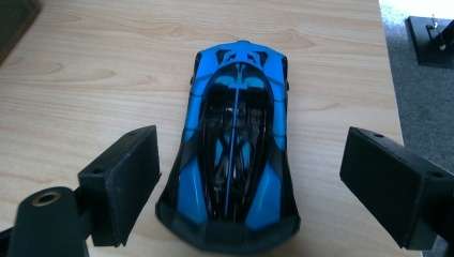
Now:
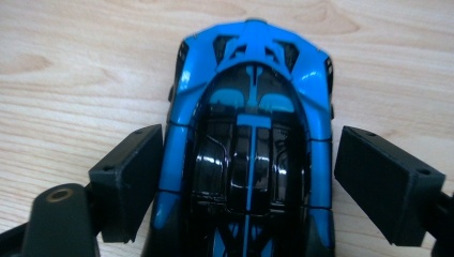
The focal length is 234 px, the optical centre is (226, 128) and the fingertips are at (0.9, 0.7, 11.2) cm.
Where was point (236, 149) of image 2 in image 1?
[228, 101]
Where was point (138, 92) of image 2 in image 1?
[170, 87]
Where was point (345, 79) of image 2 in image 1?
[304, 75]
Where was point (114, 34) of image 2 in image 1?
[154, 55]
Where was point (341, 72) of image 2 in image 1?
[301, 70]
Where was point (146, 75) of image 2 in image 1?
[174, 77]
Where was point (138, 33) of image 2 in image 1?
[170, 54]
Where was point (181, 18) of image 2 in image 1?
[196, 44]
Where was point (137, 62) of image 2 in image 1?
[169, 70]
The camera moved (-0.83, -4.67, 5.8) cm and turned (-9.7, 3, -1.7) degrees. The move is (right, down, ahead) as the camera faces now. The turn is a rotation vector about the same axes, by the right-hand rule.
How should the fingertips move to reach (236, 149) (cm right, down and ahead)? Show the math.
In image 1: (228, 101)
Lens distortion: small
With the camera's turn undone = (228, 101) rotated by (9.7, -3, 1.7) degrees = (217, 59)
Parallax in y = 59 − 149 = -90 px
Pixels from centre = 59 − 128 = -69 px
Depth = (focal length × move down − pixels from centre × move ahead) / parallax = (234 × (-4.67) − (-69) × 5.8) / (-90) = (-1092.78 − (-400.2)) / (-90) = -692.58 / (-90) = 7.7 cm
Right of the camera = (x − centre x) × depth / focal length = (236 − 226) × 7.7 / 234 = 0.3 cm
Down from the camera = (y − centre y) × depth / focal length = (149 − 128) × 7.7 / 234 = 0.7 cm
From the fingertips = (right, down, depth) − fingertips = (0.3, 0.7, 7.7) − (0.9, 0.7, 11.2) = (-0.6, 0.0, -3.5) cm
Between the fingers? maybe
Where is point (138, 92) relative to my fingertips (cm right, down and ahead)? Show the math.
In image 1: (170, 87)
Lens distortion: small
With the camera's turn undone = (170, 87) rotated by (9.7, -3, 1.7) degrees = (156, 42)
Parallax in y = 42 − 92 = -50 px
Pixels from centre = 42 − 128 = -86 px
Depth = (focal length × move down − pixels from centre × move ahead) / parallax = (234 × (-4.67) − (-86) × 5.8) / (-50) = (-1092.78 − (-498.8)) / (-50) = -593.98 / (-50) = 11.9 cm
Right of the camera = (x − centre x) × depth / focal length = (138 − 226) × 11.9 / 234 = -4.5 cm
Down from the camera = (y − centre y) × depth / focal length = (92 − 128) × 11.9 / 234 = -1.8 cm
From the fingertips = (right, down, depth) − fingertips = (-4.5, -1.8, 11.9) − (0.9, 0.7, 11.2) = (-5.4, -2.5, 0.7) cm
Between the fingers? no
